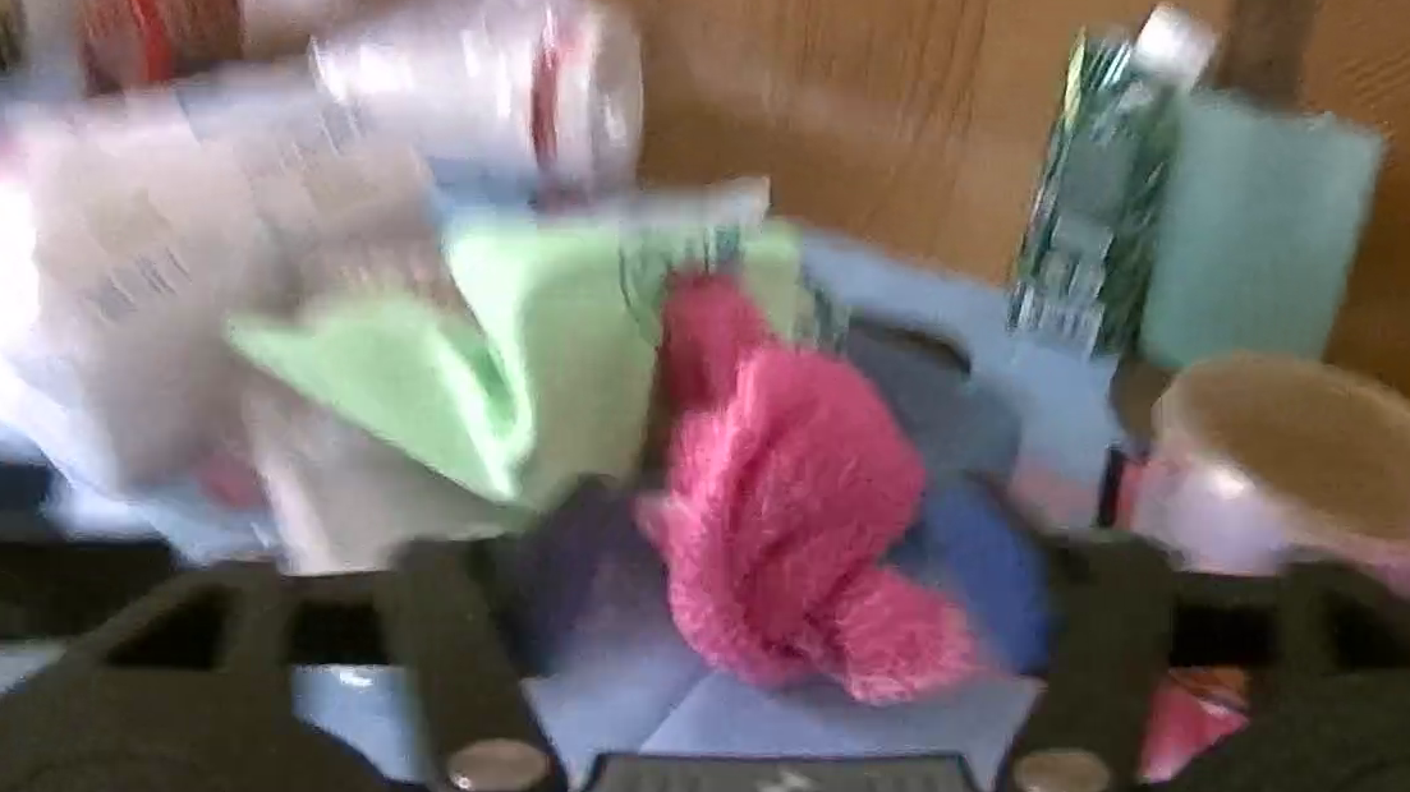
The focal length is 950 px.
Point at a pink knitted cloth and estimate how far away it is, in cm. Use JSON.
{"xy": [777, 516], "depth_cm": 18.2}
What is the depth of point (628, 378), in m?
0.207
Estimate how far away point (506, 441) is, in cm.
19.9
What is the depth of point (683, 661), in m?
0.200
